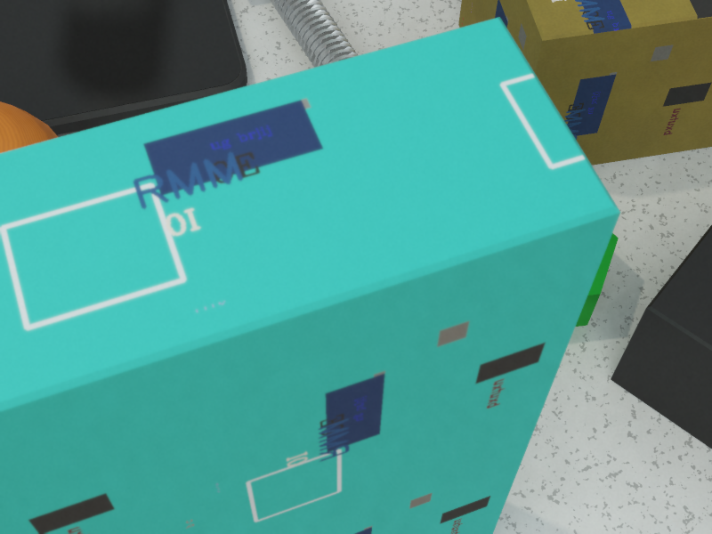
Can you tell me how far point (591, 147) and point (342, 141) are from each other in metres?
0.235

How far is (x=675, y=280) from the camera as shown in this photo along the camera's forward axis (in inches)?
11.62

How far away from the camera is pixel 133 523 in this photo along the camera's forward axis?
0.555 feet

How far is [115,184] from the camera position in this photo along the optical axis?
0.142 meters

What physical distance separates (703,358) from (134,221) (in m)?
0.198

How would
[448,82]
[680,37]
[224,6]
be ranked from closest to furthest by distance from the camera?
[448,82], [680,37], [224,6]

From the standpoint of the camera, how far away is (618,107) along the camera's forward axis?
13.71 inches

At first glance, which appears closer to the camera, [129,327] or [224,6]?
[129,327]

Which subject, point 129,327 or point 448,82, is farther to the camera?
point 448,82

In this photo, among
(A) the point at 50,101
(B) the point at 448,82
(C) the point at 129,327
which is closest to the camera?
(C) the point at 129,327

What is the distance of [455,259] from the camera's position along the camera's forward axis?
13.7cm

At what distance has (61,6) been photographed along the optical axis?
40.2 cm

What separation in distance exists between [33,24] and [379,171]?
292mm

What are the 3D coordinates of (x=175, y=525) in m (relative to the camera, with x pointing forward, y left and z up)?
(0.177, 0.030, -0.043)

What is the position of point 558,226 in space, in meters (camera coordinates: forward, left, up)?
(0.140, -0.027, 0.005)

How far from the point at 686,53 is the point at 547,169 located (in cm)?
21.0

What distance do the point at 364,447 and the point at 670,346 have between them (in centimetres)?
14.6

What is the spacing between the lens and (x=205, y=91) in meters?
0.381

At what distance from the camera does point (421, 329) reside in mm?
149

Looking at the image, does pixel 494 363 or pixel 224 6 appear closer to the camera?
pixel 494 363

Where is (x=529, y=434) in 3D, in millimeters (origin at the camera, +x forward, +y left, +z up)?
(206, -34, -33)

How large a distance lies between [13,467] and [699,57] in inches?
10.47

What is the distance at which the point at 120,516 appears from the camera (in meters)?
0.165
